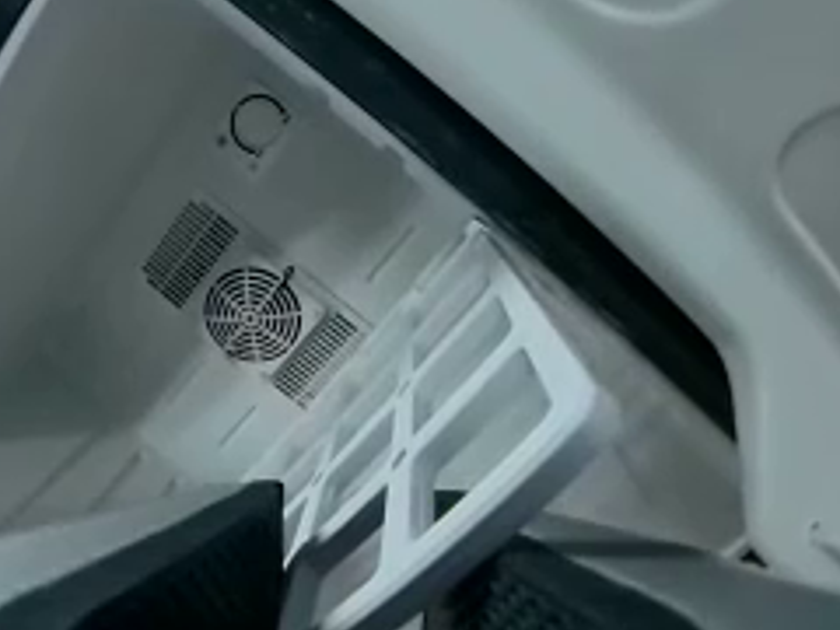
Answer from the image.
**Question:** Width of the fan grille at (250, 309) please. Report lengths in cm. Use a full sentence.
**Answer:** The width of the fan grille at (250, 309) is 8.4 cm.

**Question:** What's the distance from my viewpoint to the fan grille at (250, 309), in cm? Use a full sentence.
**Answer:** In camera coordinates, the fan grille at (250, 309) has a depth of 42.4 cm.

